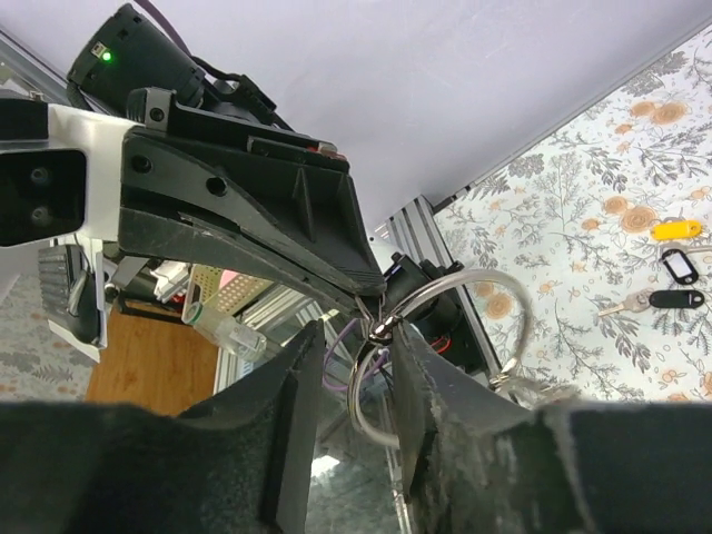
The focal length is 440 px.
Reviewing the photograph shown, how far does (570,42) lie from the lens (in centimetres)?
68.9

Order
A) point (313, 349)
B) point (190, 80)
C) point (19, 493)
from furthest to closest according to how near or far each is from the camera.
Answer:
point (190, 80)
point (313, 349)
point (19, 493)

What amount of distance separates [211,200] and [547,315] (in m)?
0.478

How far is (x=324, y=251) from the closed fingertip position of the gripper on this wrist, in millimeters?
36

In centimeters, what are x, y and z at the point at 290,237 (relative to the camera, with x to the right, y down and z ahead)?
(-2.7, -1.3, 17.0)

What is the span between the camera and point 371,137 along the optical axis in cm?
75.8

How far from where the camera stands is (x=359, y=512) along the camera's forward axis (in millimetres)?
561

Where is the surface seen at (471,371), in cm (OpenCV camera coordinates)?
(14.5, 12.9, 56.6)

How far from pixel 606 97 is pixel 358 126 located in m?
0.399

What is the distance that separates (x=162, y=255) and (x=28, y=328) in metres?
2.389

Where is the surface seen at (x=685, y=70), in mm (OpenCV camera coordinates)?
(465, -287, 614)

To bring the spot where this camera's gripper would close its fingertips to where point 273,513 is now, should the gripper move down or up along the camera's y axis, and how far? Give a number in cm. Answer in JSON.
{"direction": "down", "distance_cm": 2.2}

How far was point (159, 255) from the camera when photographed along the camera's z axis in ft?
0.638

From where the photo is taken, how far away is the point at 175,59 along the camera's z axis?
255 mm

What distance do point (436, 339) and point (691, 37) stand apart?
0.590 meters

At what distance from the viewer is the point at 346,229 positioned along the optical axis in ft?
0.648

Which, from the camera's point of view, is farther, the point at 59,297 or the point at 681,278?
the point at 59,297

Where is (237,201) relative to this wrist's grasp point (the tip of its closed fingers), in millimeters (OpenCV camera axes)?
(-49, -47, 26)

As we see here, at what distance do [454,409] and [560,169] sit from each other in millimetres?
680

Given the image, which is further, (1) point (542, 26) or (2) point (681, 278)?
(1) point (542, 26)

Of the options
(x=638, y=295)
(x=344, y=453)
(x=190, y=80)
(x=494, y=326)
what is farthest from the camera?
(x=344, y=453)

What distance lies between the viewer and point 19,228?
17.7 cm

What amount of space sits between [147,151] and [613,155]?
636mm

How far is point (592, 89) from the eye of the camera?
72.1 cm

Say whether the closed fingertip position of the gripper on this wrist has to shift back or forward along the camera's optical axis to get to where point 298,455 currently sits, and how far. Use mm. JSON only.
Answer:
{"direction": "back", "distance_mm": 53}

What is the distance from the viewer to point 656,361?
1.445 feet

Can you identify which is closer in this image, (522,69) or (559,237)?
(559,237)
